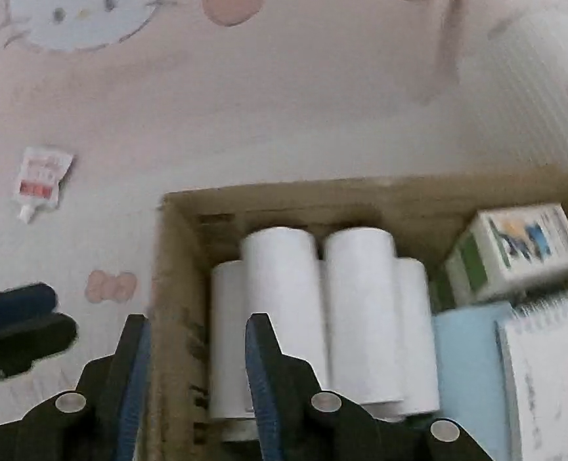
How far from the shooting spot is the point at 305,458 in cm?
7.1

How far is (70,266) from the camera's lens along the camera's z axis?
13.86 inches

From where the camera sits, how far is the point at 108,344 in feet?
1.11

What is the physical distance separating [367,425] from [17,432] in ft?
0.23

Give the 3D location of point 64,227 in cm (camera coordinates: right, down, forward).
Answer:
(-22.0, -0.2, 36.3)

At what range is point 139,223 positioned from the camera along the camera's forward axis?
1.285 ft

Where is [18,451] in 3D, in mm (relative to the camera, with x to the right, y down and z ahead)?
(-47, 43, 55)

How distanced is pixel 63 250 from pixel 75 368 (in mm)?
118

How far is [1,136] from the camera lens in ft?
1.21

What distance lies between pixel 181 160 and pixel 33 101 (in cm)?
19.4

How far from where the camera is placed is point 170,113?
0.44 metres

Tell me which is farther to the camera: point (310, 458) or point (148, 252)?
point (148, 252)

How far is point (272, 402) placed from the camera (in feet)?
0.28

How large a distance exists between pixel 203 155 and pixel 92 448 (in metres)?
0.40

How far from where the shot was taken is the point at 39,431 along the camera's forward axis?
6.1 centimetres

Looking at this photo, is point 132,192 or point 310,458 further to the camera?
point 132,192

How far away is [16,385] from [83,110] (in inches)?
12.35

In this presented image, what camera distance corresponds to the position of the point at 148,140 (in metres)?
0.43

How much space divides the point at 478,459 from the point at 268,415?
49 millimetres

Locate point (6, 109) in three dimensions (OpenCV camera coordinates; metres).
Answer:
(-0.314, -0.143, 0.370)

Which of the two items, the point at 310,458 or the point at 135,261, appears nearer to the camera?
the point at 310,458
